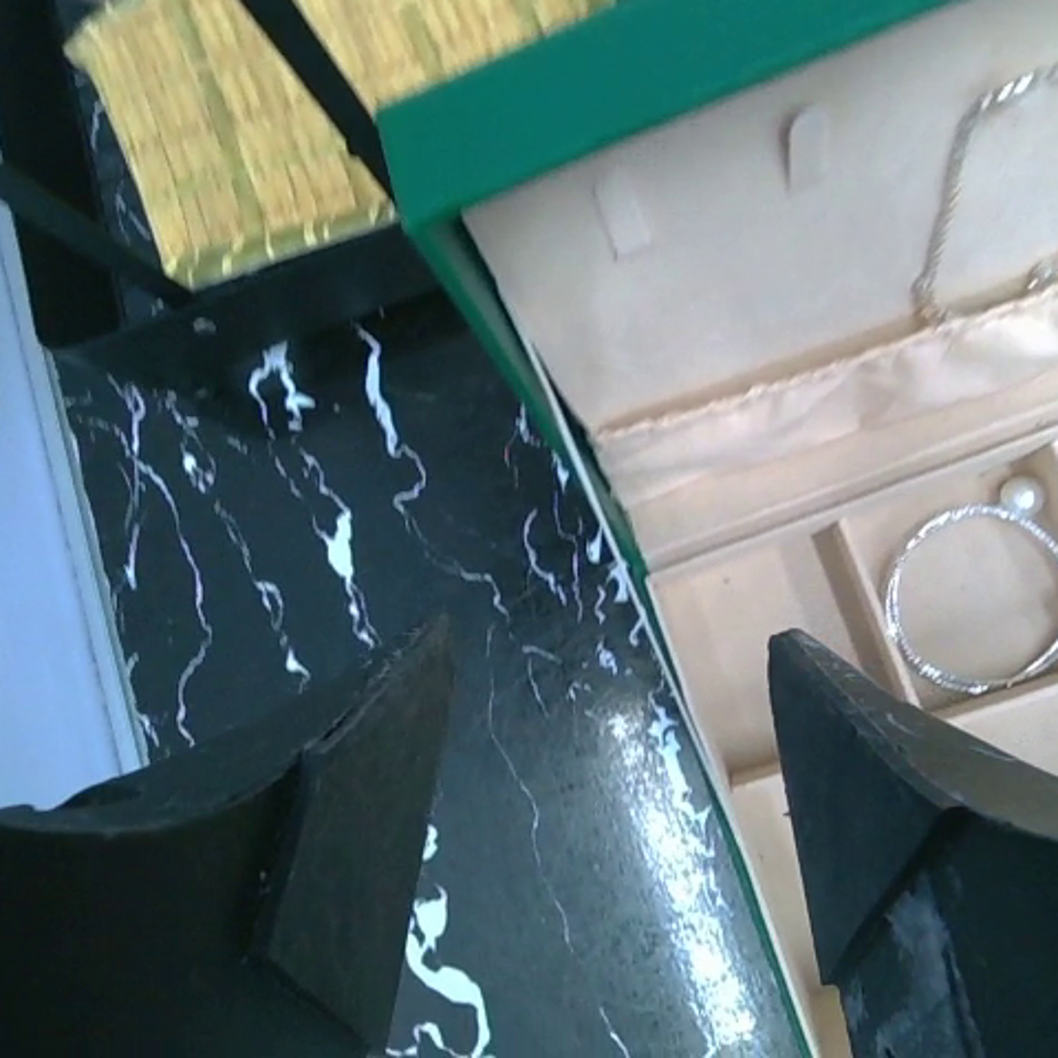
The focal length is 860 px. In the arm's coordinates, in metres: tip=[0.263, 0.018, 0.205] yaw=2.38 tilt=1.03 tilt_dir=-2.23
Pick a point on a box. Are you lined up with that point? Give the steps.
Box: at (675, 208)
Where the gripper would land if it went straight down: (694, 661)
Offset right in the image ~ 0.009 m, ignoring height (the point only appears left of the landing spot because of the viewpoint)
Offset up in the image ~ 0.090 m
Image right, in the arm's axes = (cos(yaw), sin(yaw)) = (cos(2.38), sin(2.38)) = (-0.724, 0.690)
Image up, in the arm's axes = (-sin(yaw), cos(yaw)) = (-0.690, -0.724)
Move = offset right * image right + offset up * image up = 0.009 * (-0.724, 0.690) + 0.090 * (-0.690, -0.724) = (-0.069, -0.059) m
Target = tip + move = (0.263, 0.018) + (-0.069, -0.059) = (0.194, -0.041) m
Distance to move = sqrt((-0.069)**2 + (-0.059)**2) = 0.091 m
Lined up (within 0.02 m)? 0.091 >= 0.02, so no
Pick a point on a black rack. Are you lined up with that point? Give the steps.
Black rack: at (195, 347)
Where the gripper would land if it went straight down: (694, 661)
Offset right in the image ~ -0.198 m
Offset up in the image ~ 0.122 m
Image right, in the arm's axes = (cos(yaw), sin(yaw)) = (cos(2.38), sin(2.38)) = (-0.724, 0.690)
Image up, in the arm's axes = (-sin(yaw), cos(yaw)) = (-0.690, -0.724)
Move = offset right * image right + offset up * image up = -0.198 * (-0.724, 0.690) + 0.122 * (-0.690, -0.724) = (0.059, -0.225) m
Target = tip + move = (0.263, 0.018) + (0.059, -0.225) = (0.322, -0.207) m
Distance to move = sqrt(0.059**2 + (-0.225)**2) = 0.233 m
Lined up (within 0.02 m)? 0.233 >= 0.02, so no
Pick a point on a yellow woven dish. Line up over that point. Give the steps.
Yellow woven dish: at (250, 177)
Where the gripper would land if it went straight down: (694, 661)
Offset right in the image ~ -0.176 m
Offset up in the image ~ 0.192 m
Image right, in the arm's axes = (cos(yaw), sin(yaw)) = (cos(2.38), sin(2.38)) = (-0.724, 0.690)
Image up, in the arm's axes = (-sin(yaw), cos(yaw)) = (-0.690, -0.724)
Move = offset right * image right + offset up * image up = -0.176 * (-0.724, 0.690) + 0.192 * (-0.690, -0.724) = (-0.005, -0.260) m
Target = tip + move = (0.263, 0.018) + (-0.005, -0.260) = (0.258, -0.242) m
Distance to move = sqrt((-0.005)**2 + (-0.260)**2) = 0.260 m
Already lined up (within 0.02 m)? 0.260 >= 0.02, so no
